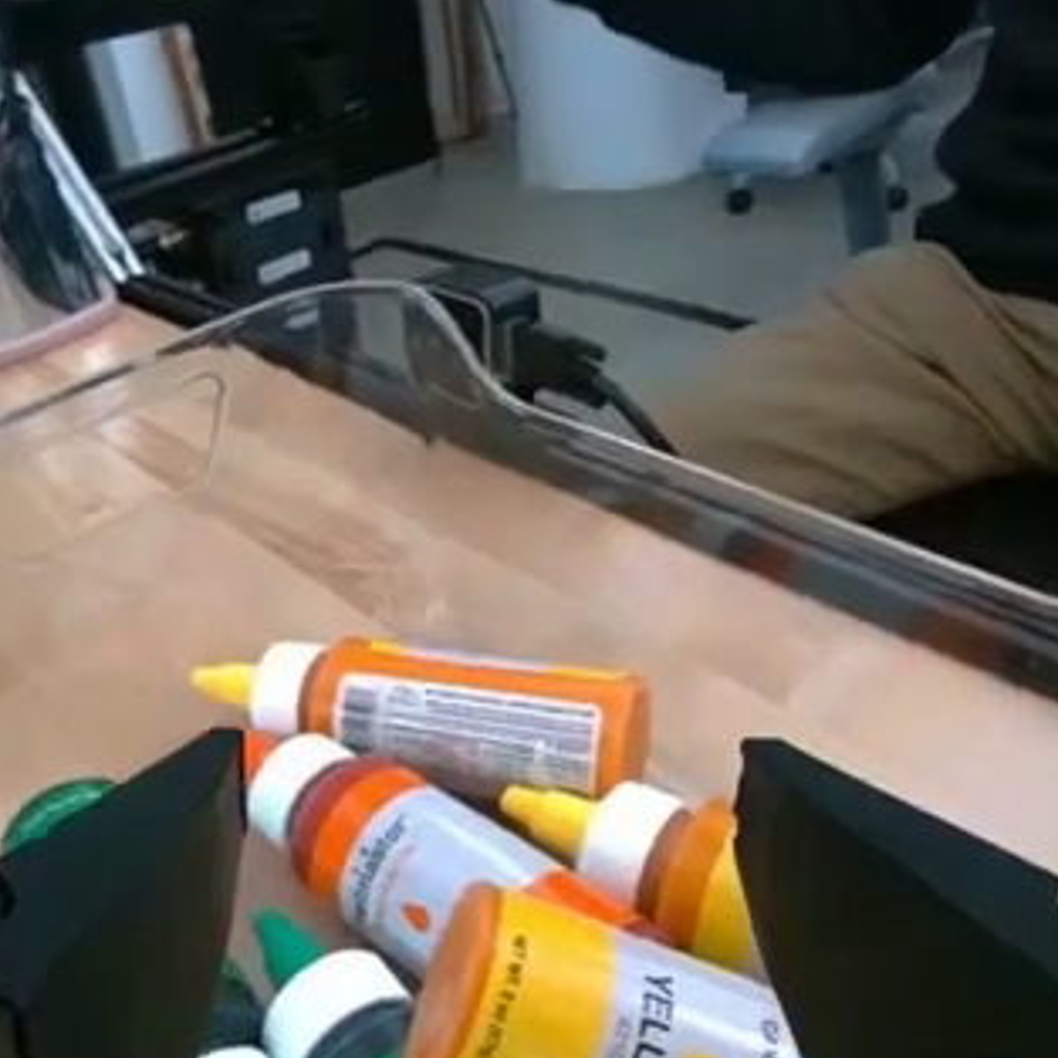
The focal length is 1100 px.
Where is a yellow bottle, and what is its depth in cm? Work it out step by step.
Position in the image: (647, 846)
Edge pixels: (619, 900), (689, 804)
Size in the image = sqrt((689 - 619)^2 + (900 - 804)^2) = 119 px
Physical size ≈ 2.5 cm
Distance from the camera = focal length * physical size / size in the image = 1100 * 2.5 / 119 = 23.1 cm
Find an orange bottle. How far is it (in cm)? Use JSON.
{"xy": [495, 721], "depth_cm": 26.2}
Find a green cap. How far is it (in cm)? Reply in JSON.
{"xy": [292, 948], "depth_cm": 24.0}
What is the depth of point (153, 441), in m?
0.494
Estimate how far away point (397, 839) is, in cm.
24.1
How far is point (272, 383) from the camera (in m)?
0.525
